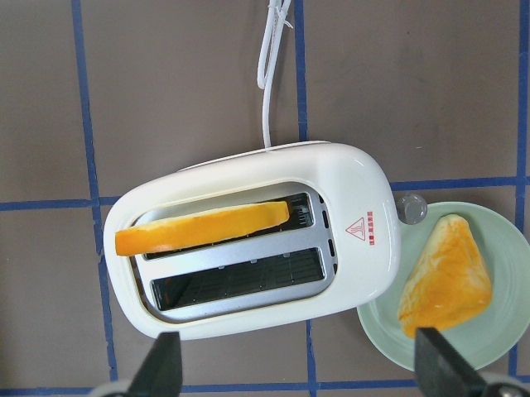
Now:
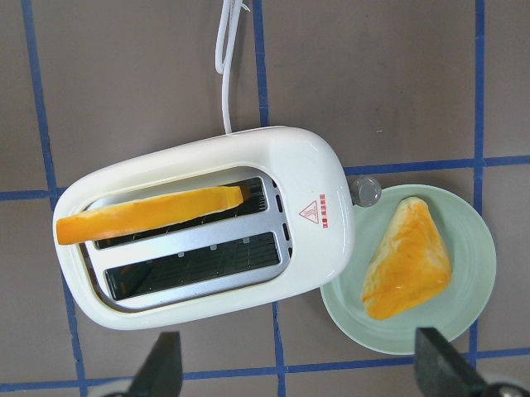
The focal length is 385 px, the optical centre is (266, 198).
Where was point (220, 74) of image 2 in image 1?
[262, 89]
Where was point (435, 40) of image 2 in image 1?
[477, 57]
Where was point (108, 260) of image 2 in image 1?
[155, 271]
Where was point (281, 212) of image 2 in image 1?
[327, 227]
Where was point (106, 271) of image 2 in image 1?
[152, 282]
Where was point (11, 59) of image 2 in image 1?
[61, 73]
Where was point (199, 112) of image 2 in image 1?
[240, 126]
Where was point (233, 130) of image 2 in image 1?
[272, 143]
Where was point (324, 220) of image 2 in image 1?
[370, 237]
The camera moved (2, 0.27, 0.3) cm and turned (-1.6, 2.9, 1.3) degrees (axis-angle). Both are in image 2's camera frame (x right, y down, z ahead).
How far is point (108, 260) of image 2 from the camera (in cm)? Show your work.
Same point in image 1: (155, 271)
Lens distortion: small
Without the rotation = (155, 271) rotated by (1.6, -2.9, -1.3) degrees = (136, 264)
Disparity in x = 136 − 108 = 28 px
Pixels from centre = 136 − 266 = -130 px
Depth = (focal length × move right − pixels from centre × move ahead) ÷ disparity = (385 × 2 − (-130) × 0.3) ÷ 28 = (770 − (-39)) ÷ 28 = 809 ÷ 28 = 28.9 cm
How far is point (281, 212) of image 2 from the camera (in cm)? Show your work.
Same point in image 1: (327, 227)
Lens distortion: small
Without the rotation = (327, 227) rotated by (1.6, -2.9, -1.3) degrees = (308, 215)
Disparity in x = 308 − 281 = 27 px
Pixels from centre = 308 − 266 = 42 px
Depth = (focal length × move right − pixels from centre × move ahead) ÷ disparity = (385 × 2 − 42 × 0.3) ÷ 27 = (770 − 12.6) ÷ 27 = 757.4 ÷ 27 = 28.1 cm
